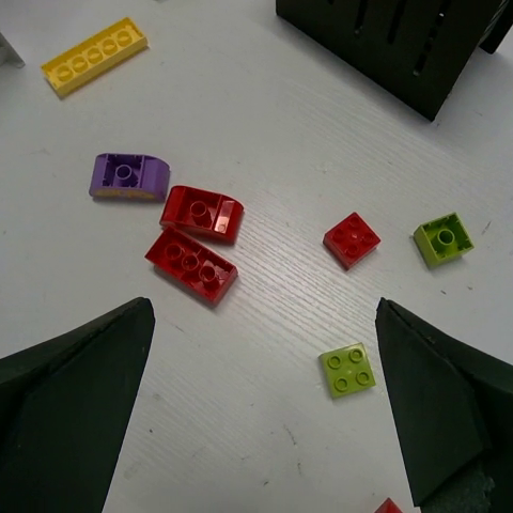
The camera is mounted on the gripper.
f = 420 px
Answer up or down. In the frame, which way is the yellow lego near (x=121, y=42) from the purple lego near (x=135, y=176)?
Up

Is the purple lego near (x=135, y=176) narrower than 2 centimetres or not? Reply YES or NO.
NO

